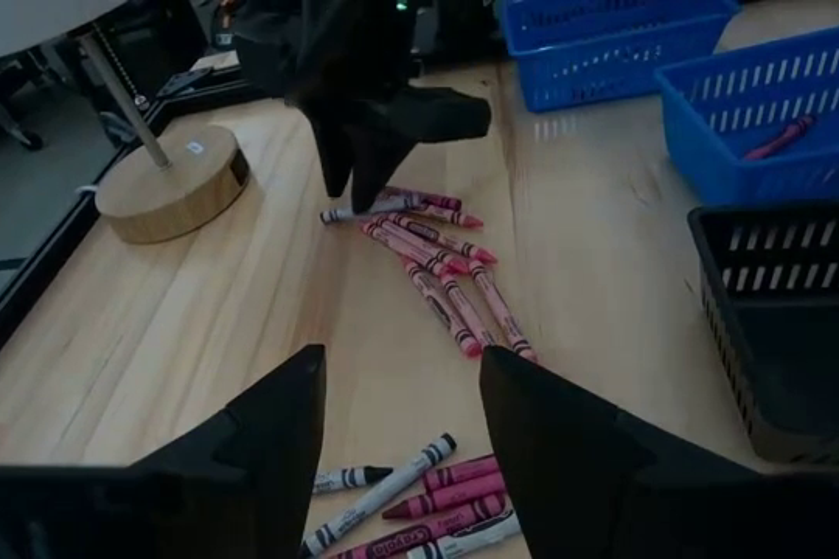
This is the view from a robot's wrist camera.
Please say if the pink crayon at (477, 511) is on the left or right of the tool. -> right
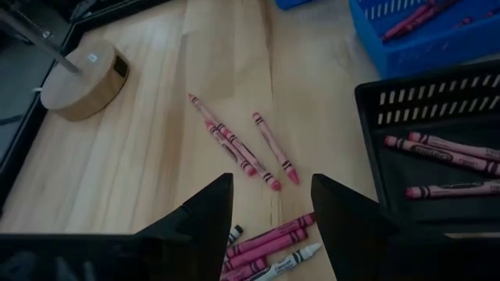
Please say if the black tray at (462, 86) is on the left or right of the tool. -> right
